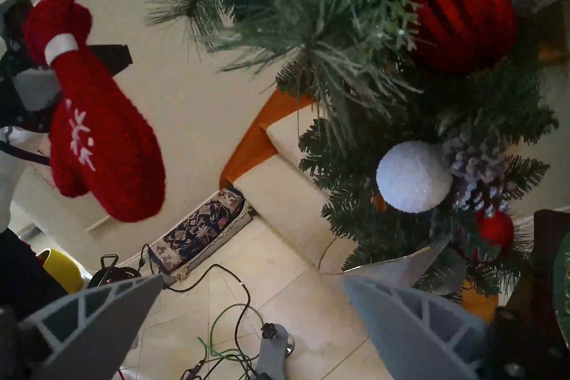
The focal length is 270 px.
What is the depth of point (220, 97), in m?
1.494
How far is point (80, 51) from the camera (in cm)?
10.9
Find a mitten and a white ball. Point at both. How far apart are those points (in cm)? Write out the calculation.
Mitten: at (105, 150), depth ≈ 10.9 cm
White ball: at (414, 179), depth ≈ 22.2 cm
Offset in the image plane ≈ 20.4 cm
Depth offset = 22.2 - 10.9 = 11.3 cm
Total distance = √(offset in the image plane² + depth offset²) = √(20.4² + 11.3²) = 23.3 cm
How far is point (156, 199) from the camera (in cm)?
12.3
